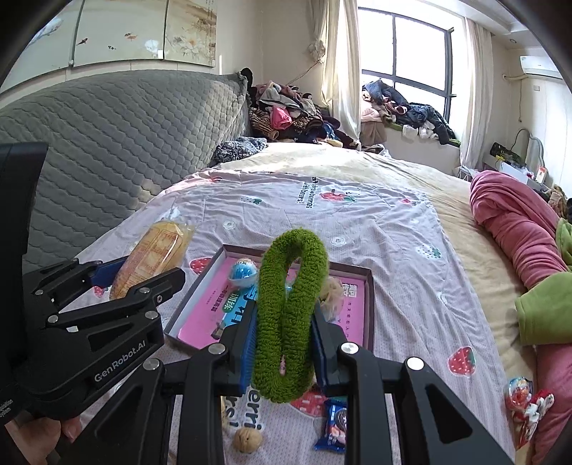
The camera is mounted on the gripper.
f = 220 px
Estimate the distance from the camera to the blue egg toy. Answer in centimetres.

36.1 cm.

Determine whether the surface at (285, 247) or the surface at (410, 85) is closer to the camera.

The surface at (285, 247).

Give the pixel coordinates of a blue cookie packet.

(334, 426)

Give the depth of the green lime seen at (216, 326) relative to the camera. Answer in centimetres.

Green lime not visible.

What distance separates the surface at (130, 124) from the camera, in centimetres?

58.5 cm.

